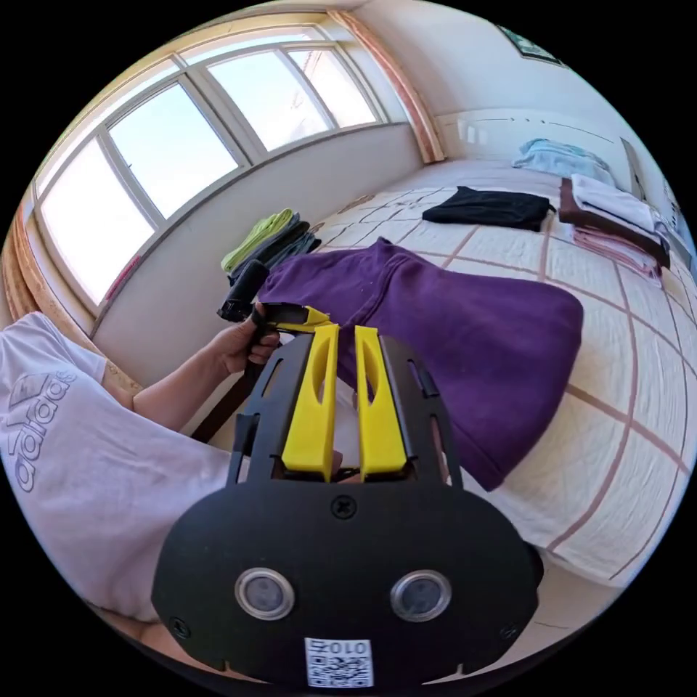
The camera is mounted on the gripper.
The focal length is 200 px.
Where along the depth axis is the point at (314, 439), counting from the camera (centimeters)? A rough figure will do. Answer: 7 centimeters
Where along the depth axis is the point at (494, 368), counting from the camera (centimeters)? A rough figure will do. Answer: 15 centimeters
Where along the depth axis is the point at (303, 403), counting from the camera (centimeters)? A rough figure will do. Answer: 8 centimeters
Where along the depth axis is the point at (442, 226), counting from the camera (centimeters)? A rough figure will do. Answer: 41 centimeters
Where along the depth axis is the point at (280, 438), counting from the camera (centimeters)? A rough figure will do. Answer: 7 centimeters
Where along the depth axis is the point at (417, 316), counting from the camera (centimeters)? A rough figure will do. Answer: 21 centimeters
